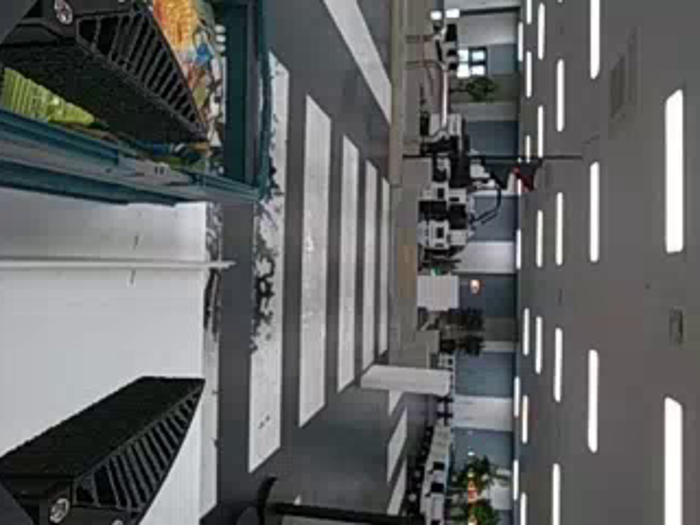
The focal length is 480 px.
### Which one's nearer, the crate wall @ column 103, row 165 or the spot at column 460, row 180?
the crate wall @ column 103, row 165

### Guess how far the spot at column 432, row 379 is from the lens.
5.04m

### Am I right that the spot at column 668, row 467 is closer to the camera than the spot at column 480, row 381, or not? Reply YES or NO.
YES

### Estimate how far from the lens the spot at column 71, row 248 is.
0.45m

### What's the range from the camera to the spot at column 263, row 418?
2.62m

### What depth would a depth sensor at the camera report for the spot at column 589, row 173?
6.28m

